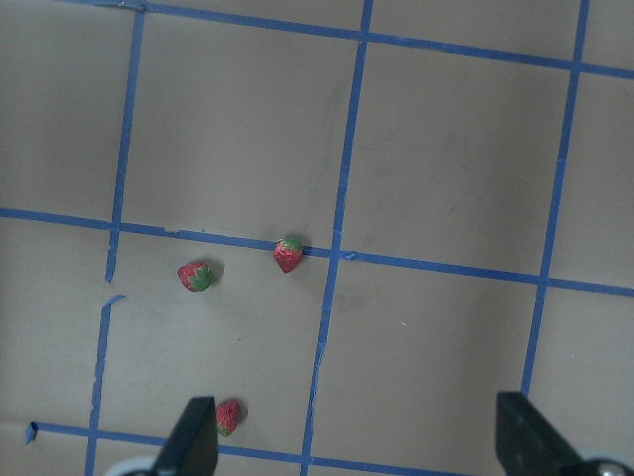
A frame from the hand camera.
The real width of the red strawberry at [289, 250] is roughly 3.3 cm.
